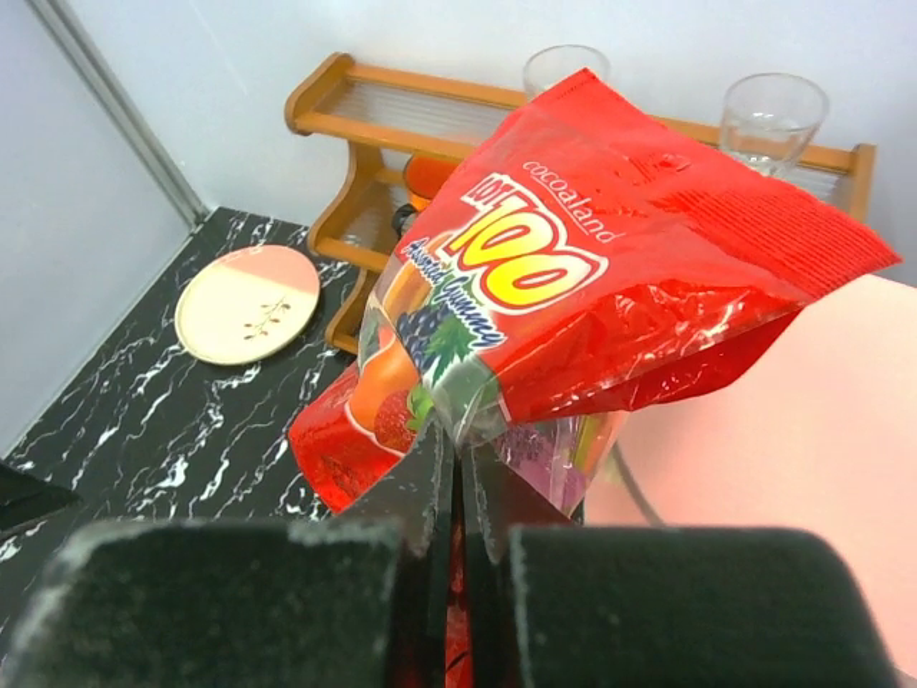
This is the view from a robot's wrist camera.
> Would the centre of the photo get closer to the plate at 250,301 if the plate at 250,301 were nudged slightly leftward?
No
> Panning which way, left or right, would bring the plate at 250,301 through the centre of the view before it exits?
Left
